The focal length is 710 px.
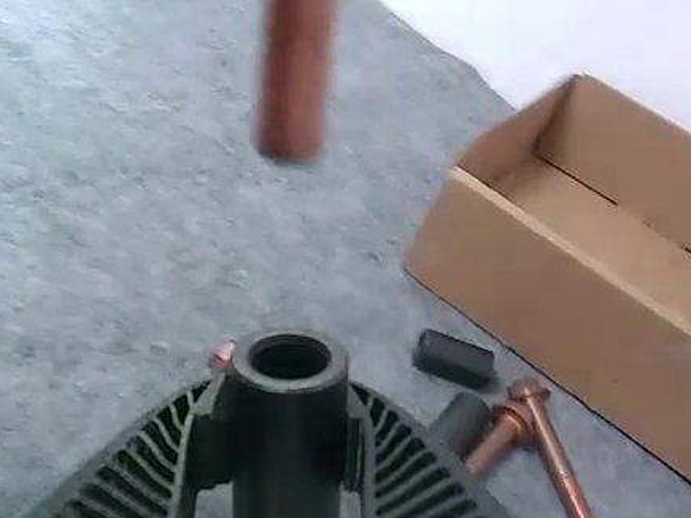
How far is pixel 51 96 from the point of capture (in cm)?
39.0

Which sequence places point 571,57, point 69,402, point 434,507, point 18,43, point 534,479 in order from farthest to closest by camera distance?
1. point 571,57
2. point 18,43
3. point 534,479
4. point 69,402
5. point 434,507

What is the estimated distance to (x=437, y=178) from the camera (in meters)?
0.451

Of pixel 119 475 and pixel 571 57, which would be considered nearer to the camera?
pixel 119 475

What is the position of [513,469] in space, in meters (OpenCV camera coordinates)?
(0.073, 0.091, 0.312)

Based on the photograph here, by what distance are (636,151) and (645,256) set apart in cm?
6.6

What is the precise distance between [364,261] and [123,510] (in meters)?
0.288

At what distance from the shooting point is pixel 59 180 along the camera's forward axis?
0.347 meters

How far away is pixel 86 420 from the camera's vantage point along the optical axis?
0.872 feet

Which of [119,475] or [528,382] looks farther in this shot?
[528,382]

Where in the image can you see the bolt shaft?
(301, 32)

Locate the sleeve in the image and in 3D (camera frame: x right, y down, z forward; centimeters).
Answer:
(285, 442), at (-1.0, 3.0, 11.6)

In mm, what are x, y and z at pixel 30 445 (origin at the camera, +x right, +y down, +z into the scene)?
(-112, 67, 253)

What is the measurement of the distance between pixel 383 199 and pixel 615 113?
162mm

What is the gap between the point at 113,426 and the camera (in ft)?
0.877

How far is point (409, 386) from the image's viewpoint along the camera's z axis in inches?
12.83

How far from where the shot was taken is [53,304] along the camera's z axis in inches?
11.68

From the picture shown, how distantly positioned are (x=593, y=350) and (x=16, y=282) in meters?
0.257

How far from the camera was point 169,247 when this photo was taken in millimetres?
340
